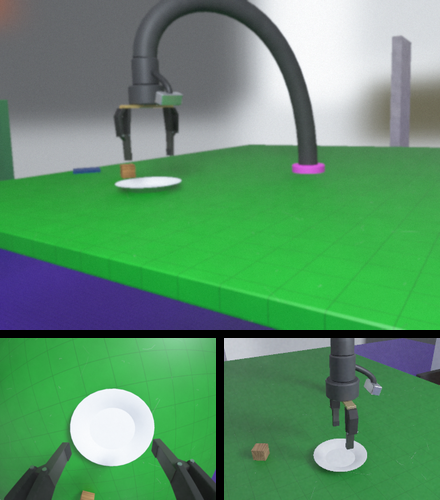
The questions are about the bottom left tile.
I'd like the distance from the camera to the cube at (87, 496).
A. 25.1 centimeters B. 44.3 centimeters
A. 25.1 centimeters

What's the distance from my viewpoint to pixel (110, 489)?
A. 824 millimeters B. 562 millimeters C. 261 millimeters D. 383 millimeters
C. 261 millimeters

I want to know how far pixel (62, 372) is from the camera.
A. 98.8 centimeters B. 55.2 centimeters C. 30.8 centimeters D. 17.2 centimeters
D. 17.2 centimeters

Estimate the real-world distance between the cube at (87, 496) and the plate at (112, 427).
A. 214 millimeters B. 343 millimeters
A. 214 millimeters

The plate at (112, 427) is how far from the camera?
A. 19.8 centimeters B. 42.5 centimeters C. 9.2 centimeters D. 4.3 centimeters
A. 19.8 centimeters

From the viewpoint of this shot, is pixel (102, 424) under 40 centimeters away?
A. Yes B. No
A. Yes

